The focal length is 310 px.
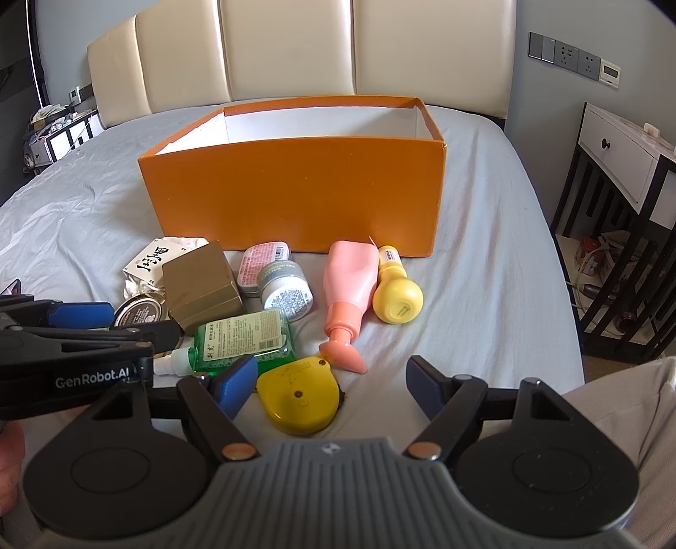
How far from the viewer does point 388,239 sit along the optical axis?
28.6 centimetres

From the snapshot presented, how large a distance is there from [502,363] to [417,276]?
0.110m

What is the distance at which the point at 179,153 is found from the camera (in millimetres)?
247

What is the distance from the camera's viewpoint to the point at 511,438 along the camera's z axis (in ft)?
0.181

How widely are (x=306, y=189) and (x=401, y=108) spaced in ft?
0.754

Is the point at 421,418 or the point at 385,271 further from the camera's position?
the point at 385,271

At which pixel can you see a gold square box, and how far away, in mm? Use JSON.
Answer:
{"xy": [201, 289], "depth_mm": 233}

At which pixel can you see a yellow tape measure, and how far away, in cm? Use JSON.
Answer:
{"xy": [302, 395], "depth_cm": 19.3}

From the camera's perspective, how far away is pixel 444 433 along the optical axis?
0.063 meters

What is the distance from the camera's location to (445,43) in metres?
0.636

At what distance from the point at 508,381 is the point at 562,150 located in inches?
38.90

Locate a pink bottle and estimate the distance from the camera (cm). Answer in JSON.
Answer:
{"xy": [349, 292], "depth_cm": 22.8}

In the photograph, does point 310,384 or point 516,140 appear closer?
point 310,384

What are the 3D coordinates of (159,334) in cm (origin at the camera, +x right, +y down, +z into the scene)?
(-9.9, 2.8, 15.9)

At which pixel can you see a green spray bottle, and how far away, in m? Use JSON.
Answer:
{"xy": [241, 338], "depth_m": 0.217}

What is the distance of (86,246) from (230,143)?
320 mm

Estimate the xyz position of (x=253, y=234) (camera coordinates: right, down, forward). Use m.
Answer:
(-0.079, -0.050, 0.302)

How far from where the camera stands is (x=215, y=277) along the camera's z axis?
23.9 centimetres

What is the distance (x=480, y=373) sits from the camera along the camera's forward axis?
0.208 m

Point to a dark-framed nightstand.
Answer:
(621, 237)

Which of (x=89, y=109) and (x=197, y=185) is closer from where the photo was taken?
(x=197, y=185)

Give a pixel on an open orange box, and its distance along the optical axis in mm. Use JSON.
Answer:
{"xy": [296, 194], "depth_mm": 265}

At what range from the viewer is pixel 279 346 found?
20.7cm
